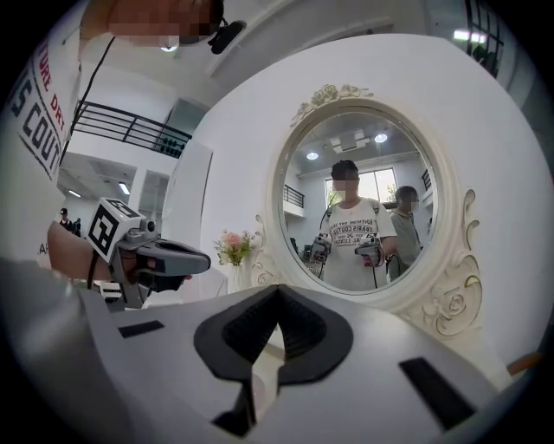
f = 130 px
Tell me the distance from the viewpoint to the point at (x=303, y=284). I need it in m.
0.331 m.
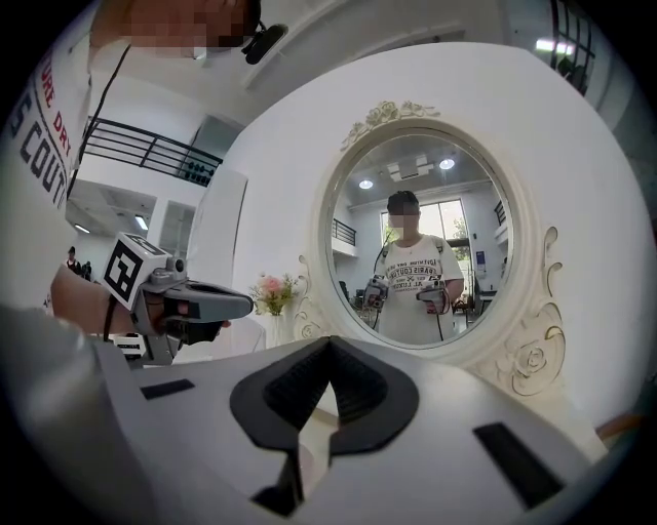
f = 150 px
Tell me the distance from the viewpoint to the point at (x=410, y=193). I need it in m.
0.359 m.
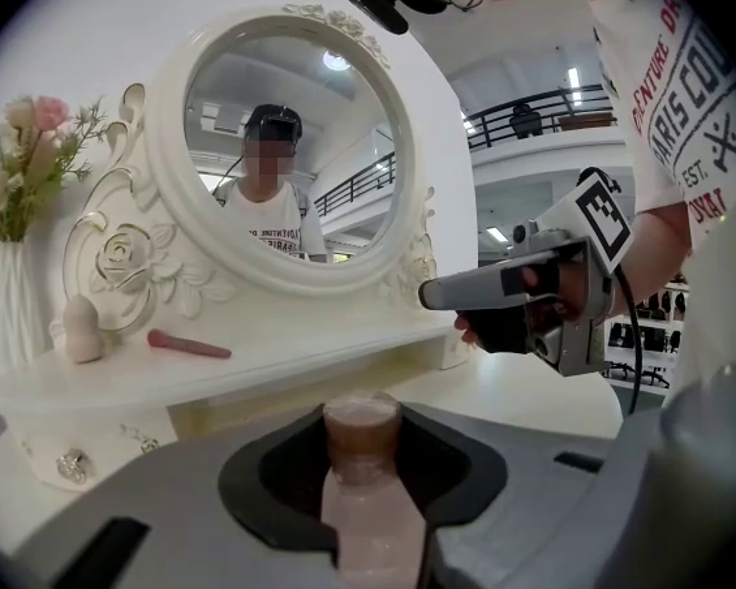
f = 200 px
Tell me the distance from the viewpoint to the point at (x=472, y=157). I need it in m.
2.362 m.
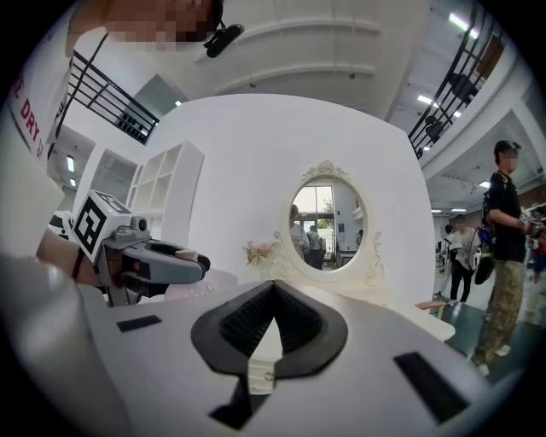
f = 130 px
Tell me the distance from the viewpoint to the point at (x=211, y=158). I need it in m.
1.107 m.
